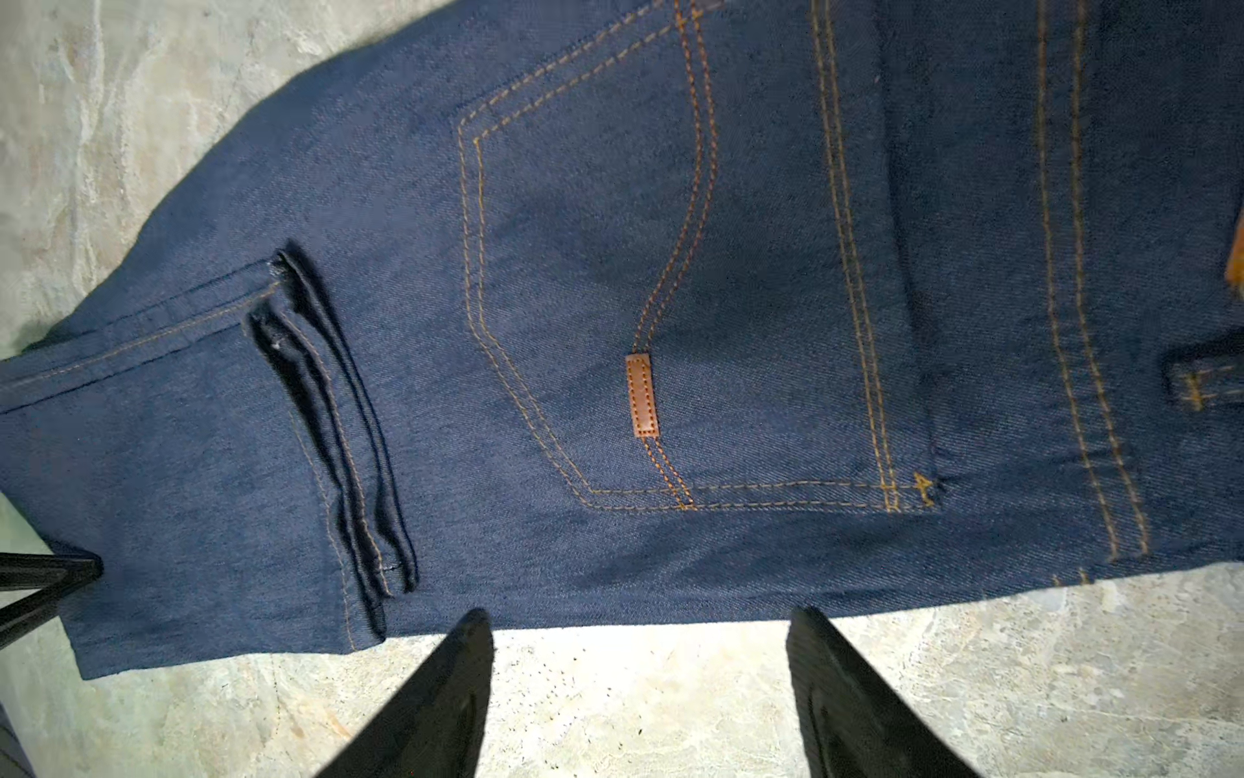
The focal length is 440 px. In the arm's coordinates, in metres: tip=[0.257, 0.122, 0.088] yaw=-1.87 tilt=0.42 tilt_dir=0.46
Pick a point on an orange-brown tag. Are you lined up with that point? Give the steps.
Orange-brown tag: pixel (637, 360)
Where the gripper would land: (689, 496)
Error right in the image ≈ -0.019 m
Error up in the image ≈ 0.049 m
Image right, in the arm's axes = (cos(yaw), sin(yaw)) = (cos(-1.87), sin(-1.87)) = (-0.295, -0.956)
Image up, in the arm's axes = (-sin(yaw), cos(yaw)) = (0.956, -0.295)
Move = error right · image right + error up · image up = -0.019 · (-0.295, -0.956) + 0.049 · (0.956, -0.295) = (0.052, 0.004) m
Goal = tip + move = (0.257, 0.122) + (0.052, 0.004) = (0.309, 0.126) m
Length of the move = √(0.052² + 0.004²) = 0.052 m
Lined up (within 0.02 m)? 0.052 ≥ 0.02, so no
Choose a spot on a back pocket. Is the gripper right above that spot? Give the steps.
Back pocket: pixel (684, 298)
Where the gripper would land: (689, 496)
Error right in the image ≈ -0.003 m
Error up in the image ≈ 0.069 m
Image right, in the arm's axes = (cos(yaw), sin(yaw)) = (cos(-1.87), sin(-1.87)) = (-0.295, -0.956)
Image up, in the arm's axes = (-sin(yaw), cos(yaw)) = (0.956, -0.295)
Move = error right · image right + error up · image up = -0.003 · (-0.295, -0.956) + 0.069 · (0.956, -0.295) = (0.067, -0.017) m
Goal = tip + move = (0.257, 0.122) + (0.067, -0.017) = (0.324, 0.105) m
Length of the move = √(0.067² + (-0.017)²) = 0.069 m
Lined up (within 0.02 m)? 0.069 ≥ 0.02, so no
